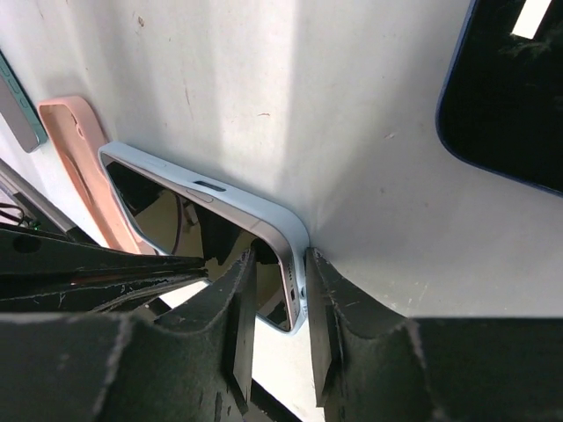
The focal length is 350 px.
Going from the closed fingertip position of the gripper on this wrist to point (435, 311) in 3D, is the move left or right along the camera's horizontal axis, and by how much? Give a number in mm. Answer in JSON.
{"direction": "right", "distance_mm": 54}

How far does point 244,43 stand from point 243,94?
0.018 m

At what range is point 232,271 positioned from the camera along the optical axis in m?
0.111

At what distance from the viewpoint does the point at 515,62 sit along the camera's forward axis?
69 mm

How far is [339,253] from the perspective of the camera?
0.139m

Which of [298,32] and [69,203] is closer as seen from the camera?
[298,32]

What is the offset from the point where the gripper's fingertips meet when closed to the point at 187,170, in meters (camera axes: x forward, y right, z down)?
(0.028, -0.049, -0.039)

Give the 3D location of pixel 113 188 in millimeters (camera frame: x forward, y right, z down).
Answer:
(229, -116, -17)

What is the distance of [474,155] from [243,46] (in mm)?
83

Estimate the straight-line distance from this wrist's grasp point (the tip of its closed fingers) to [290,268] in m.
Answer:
0.009

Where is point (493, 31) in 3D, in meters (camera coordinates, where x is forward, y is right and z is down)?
(0.069, 0.042, -0.037)

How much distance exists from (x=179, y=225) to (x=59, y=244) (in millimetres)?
62

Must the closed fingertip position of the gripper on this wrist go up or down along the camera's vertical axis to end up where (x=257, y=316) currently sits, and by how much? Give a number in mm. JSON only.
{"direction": "down", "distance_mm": 39}

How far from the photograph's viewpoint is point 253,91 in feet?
0.412

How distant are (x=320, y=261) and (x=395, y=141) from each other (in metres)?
0.048

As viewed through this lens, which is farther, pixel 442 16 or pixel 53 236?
pixel 53 236

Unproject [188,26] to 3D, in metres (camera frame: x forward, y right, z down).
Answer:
(0.130, -0.037, -0.071)

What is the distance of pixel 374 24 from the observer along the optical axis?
0.088 m

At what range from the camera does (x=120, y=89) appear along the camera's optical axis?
0.186 m

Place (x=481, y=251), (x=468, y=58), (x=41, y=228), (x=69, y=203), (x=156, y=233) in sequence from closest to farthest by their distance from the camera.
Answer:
(x=468, y=58) < (x=481, y=251) < (x=156, y=233) < (x=69, y=203) < (x=41, y=228)

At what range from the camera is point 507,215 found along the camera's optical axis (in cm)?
9.0

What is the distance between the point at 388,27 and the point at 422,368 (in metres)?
0.082

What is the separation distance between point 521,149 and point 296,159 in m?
0.072

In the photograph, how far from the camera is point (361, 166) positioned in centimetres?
11.1

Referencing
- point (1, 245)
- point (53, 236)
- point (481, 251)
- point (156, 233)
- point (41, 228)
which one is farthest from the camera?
point (41, 228)

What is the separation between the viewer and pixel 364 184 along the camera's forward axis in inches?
4.50

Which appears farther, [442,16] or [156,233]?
[156,233]
